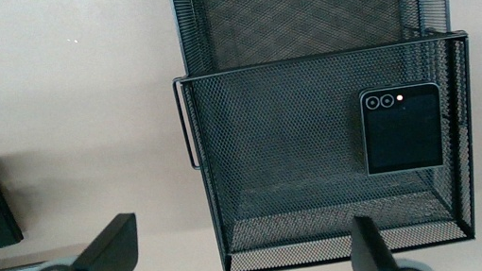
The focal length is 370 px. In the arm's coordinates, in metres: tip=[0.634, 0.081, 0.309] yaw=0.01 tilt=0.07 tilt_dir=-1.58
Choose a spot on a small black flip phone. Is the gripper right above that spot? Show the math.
Small black flip phone: pixel (401, 128)
Where the gripper would land: (261, 92)
Error right in the picture ~ 0.129 m
Error up in the picture ~ -0.008 m
Picture right, in the arm's axes = (cos(yaw), sin(yaw)) = (cos(0.01), sin(0.01)) = (1.000, 0.010)
Picture up, in the arm's axes = (-sin(yaw), cos(yaw)) = (-0.010, 1.000)
Move = error right * picture right + error up * picture up = 0.129 * (1.000, 0.010) + (-0.008) * (-0.010, 1.000) = (0.129, -0.007) m
Target = tip + move = (0.634, 0.081) + (0.129, -0.007) = (0.763, 0.074) m
Length of the move = sqrt(0.129**2 + (-0.007)**2) = 0.129 m
Lined up (within 0.02 m)? 0.129 >= 0.02, so no
